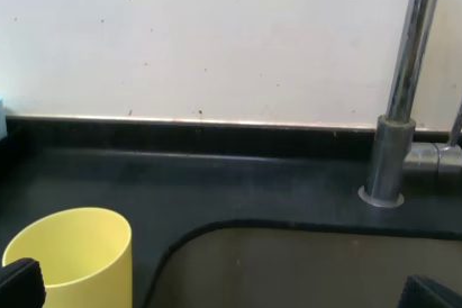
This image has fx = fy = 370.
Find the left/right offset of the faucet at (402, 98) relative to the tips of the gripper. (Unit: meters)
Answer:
Looks like 0.173 m to the right.
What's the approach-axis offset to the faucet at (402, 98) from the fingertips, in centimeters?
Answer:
27.7 cm or so.
